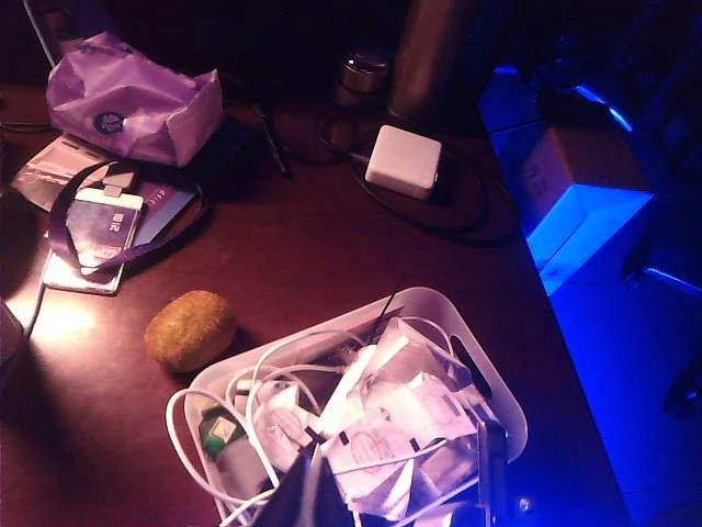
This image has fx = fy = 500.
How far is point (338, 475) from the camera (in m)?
0.336
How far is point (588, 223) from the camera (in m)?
0.673
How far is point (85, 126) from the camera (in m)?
0.478
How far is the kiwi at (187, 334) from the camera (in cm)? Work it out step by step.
True size ≈ 7.0 cm
Opposite edges: (154, 357), (229, 307)
Apparent size = √((229 − 154)² + (357 − 307)²) = 90 px
Distance = focal length × true size / apparent size = 500 × 7.0 / 90 = 38.9 cm
